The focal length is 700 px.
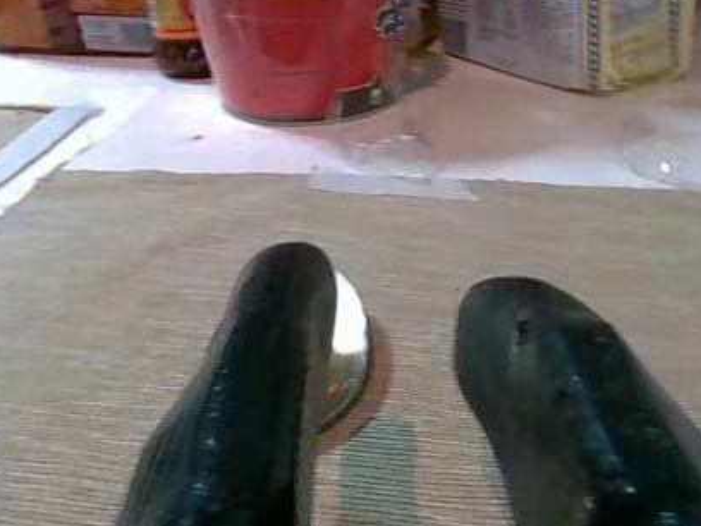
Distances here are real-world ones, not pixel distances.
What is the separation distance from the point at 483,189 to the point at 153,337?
0.144 meters

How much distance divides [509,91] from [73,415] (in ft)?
0.990

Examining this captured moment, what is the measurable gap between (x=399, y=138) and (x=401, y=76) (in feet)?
0.215

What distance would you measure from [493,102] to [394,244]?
0.551ft

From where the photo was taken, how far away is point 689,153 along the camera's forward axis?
0.299 meters

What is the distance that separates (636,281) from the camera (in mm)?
215

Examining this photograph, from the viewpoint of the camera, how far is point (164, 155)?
33.6 centimetres

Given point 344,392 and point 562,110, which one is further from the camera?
point 562,110

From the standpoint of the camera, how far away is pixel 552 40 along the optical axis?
37.7 cm

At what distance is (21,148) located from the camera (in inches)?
13.84

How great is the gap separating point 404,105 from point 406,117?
2.0 cm

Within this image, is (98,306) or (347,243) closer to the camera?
(98,306)

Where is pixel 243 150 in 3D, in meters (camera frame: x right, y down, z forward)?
(-0.053, -0.055, 0.338)

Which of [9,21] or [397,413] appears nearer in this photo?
[397,413]

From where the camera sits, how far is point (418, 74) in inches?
16.84

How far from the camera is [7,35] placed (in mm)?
533

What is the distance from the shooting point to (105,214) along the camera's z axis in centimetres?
27.8

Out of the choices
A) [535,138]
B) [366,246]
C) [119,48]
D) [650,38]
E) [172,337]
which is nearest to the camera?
[172,337]

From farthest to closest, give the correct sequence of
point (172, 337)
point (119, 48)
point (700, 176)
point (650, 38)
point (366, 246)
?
point (119, 48), point (650, 38), point (700, 176), point (366, 246), point (172, 337)

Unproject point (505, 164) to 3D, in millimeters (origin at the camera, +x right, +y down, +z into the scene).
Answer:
(68, -43, 303)

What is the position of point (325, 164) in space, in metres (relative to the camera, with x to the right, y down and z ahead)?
(-0.011, -0.045, 0.316)

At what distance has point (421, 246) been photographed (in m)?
0.241
